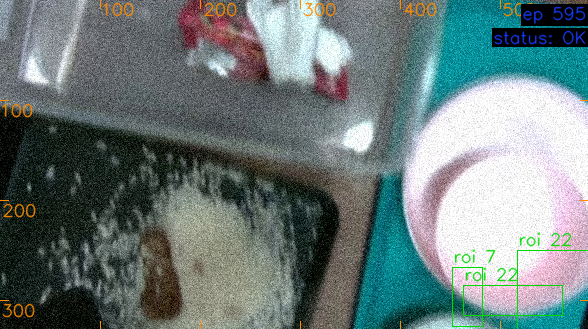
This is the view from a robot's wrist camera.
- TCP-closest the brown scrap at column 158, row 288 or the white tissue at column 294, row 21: The white tissue
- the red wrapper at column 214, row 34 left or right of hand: Left
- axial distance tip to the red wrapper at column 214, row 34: 31.2 cm
